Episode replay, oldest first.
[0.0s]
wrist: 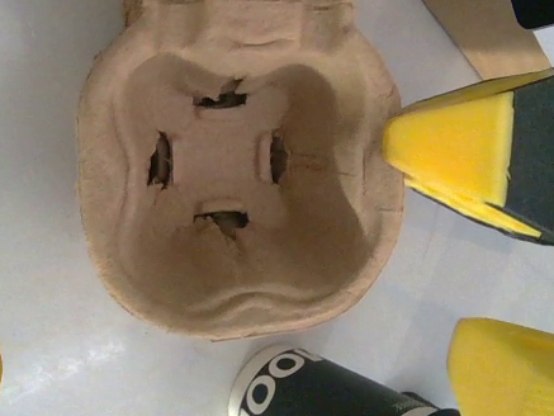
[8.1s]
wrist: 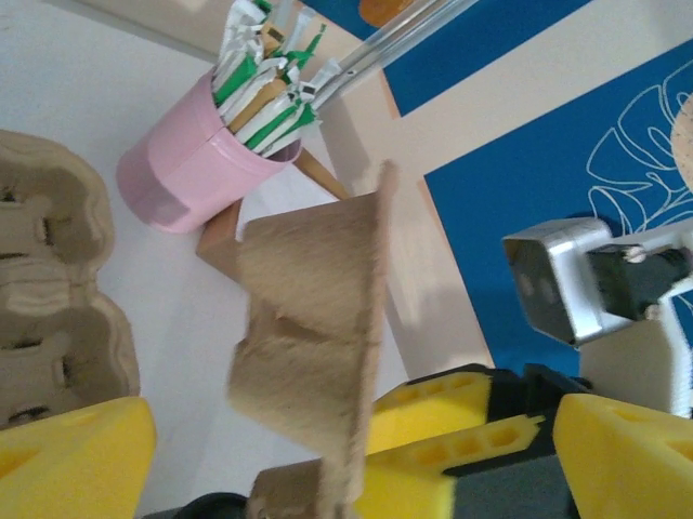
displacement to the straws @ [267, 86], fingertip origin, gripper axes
The straws @ [267, 86] is 5.8 cm to the left, 5.3 cm up and 24.1 cm forward.
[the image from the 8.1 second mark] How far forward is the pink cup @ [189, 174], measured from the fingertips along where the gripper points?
About 29.7 cm along the axis.
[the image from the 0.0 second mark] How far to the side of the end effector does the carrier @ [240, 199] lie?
0.8 cm to the right, roughly.
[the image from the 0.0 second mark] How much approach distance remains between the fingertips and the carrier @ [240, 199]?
10.9 cm from the fingertips.
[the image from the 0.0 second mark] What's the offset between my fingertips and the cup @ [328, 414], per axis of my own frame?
It's 5.1 cm to the right, 13.4 cm down and 8.7 cm forward.
